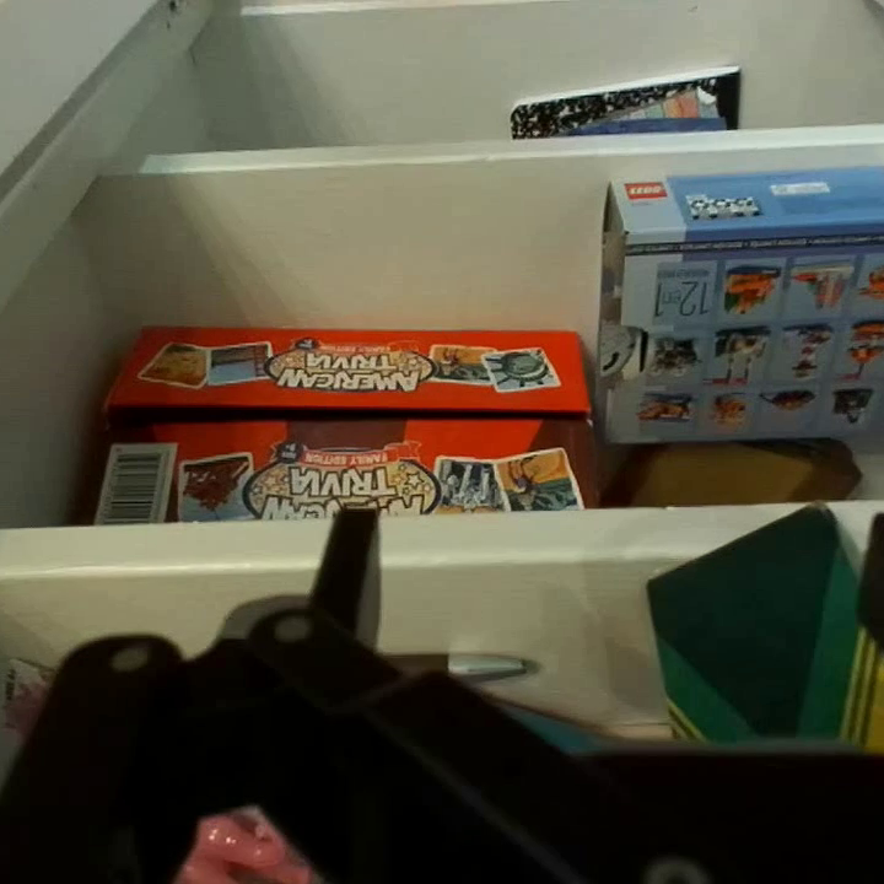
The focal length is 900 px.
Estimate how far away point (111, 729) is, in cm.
9.5
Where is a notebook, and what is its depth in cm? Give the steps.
Pixel: (637, 104)
Edge pixels: (512, 109), (739, 97)
Span in the image = √((739 - 512)² + (109 - 97)²) = 227 px
True span ≈ 18.1 cm
Distance from the camera = focal length · true span / span in the image = 900 · 18.1 / 227 = 71.8 cm
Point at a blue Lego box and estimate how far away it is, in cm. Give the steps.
Pixel: (806, 314)
Edge pixels: (805, 169), (807, 437)
Span in the image = √((807 - 805)² + (437 - 169)²) = 268 px
True span ≈ 14.7 cm
Distance from the camera = focal length · true span / span in the image = 900 · 14.7 / 268 = 49.4 cm
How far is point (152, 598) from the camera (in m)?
0.270
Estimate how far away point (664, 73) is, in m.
0.717
